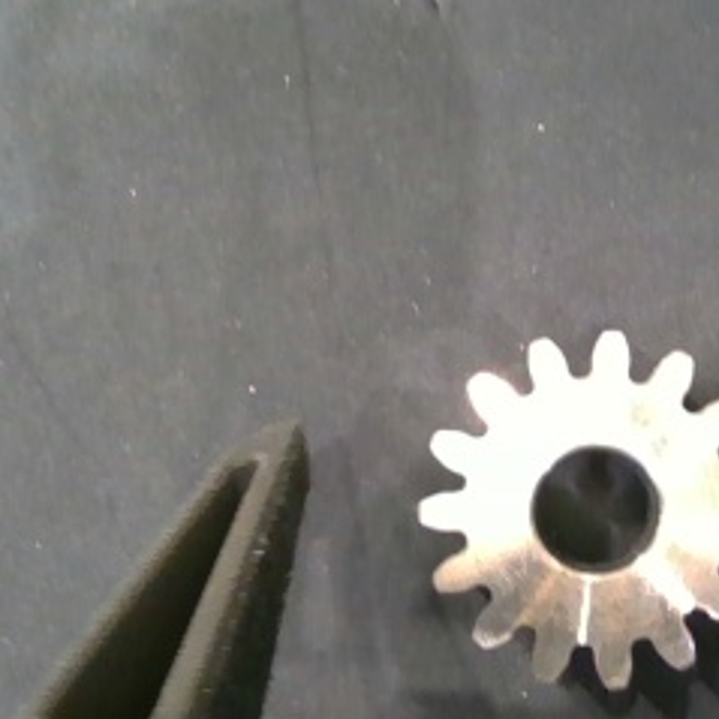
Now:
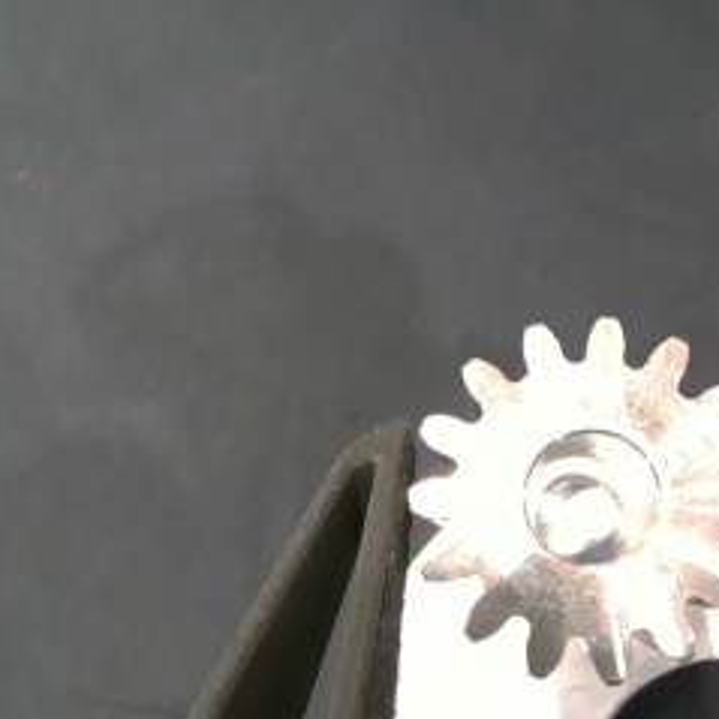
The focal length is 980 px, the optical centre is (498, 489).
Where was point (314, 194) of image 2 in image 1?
out of view
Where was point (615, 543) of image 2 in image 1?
moved
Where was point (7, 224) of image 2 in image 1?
out of view
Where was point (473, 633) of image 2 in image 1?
moved
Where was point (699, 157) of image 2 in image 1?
out of view
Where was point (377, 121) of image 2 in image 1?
out of view
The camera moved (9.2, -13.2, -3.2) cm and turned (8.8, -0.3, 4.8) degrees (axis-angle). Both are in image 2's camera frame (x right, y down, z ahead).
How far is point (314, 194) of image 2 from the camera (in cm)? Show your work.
Same point in image 1: out of view, so can't triangulate
Depth by eye ≈ 19.7 cm
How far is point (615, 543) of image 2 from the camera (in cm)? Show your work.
Same point in image 1: it moved, so can't triangulate
Depth by eye ≈ 11.0 cm
